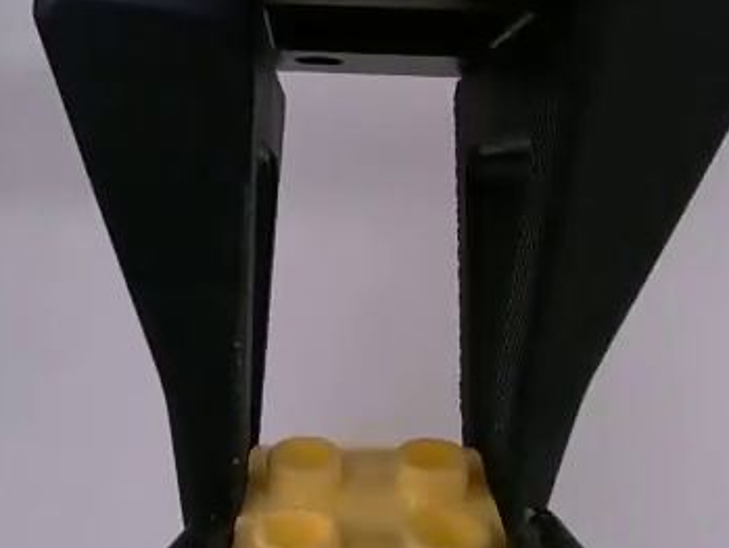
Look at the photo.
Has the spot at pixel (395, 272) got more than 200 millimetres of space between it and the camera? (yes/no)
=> Yes
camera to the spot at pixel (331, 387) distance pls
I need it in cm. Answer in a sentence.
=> Seen from the camera, the spot at pixel (331, 387) lies at a depth of 34.8 centimetres.
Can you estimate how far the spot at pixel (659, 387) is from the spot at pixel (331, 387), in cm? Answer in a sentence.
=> The segment joining the spot at pixel (331, 387) and the spot at pixel (659, 387) has a length of 13.7 centimetres.
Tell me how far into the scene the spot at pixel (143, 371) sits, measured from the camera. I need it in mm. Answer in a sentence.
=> The spot at pixel (143, 371) lies at roughly 354 millimetres from the camera.
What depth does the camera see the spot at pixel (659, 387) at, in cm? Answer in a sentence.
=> The depth of the spot at pixel (659, 387) is 34.2 centimetres.
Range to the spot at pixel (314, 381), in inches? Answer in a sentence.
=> From the viewpoint of this photo, the spot at pixel (314, 381) is 13.8 inches away.
